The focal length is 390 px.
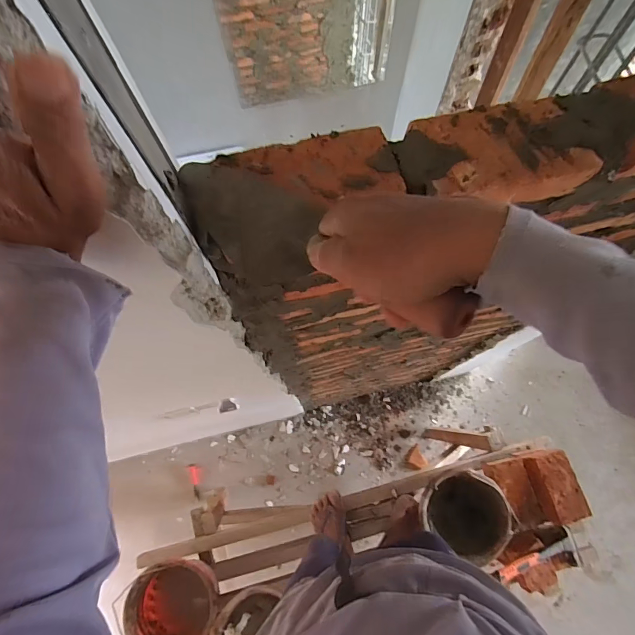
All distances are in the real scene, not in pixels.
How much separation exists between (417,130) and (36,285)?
0.37 m

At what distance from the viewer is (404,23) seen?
1.38 metres

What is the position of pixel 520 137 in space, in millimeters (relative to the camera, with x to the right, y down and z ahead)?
(210, -185, 401)

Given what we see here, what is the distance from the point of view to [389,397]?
2.09 m

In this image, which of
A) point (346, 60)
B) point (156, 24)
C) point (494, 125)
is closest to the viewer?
point (494, 125)

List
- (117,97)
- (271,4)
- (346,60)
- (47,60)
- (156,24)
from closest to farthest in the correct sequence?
(47,60), (117,97), (156,24), (271,4), (346,60)

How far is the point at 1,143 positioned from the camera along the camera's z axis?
0.527 feet

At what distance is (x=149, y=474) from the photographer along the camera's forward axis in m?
1.90

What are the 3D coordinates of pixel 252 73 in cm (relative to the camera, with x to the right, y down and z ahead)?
(-40.1, -151.4, 247.2)

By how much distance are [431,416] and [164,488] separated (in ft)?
4.59

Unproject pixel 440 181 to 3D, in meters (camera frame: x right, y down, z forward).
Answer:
(0.123, -0.135, 0.389)

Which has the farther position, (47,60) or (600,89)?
(600,89)

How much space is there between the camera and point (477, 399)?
2064 millimetres

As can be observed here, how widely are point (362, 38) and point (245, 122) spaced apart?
1.11 metres

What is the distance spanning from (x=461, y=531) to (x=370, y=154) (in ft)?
3.65

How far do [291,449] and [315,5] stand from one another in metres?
2.41

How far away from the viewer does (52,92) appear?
0.15m

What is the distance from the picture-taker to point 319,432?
2.06m

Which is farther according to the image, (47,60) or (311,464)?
(311,464)

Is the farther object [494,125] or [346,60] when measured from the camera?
[346,60]

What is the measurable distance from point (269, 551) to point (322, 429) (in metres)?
0.89

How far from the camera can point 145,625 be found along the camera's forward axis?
1047 mm

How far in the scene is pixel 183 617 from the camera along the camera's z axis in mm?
1127
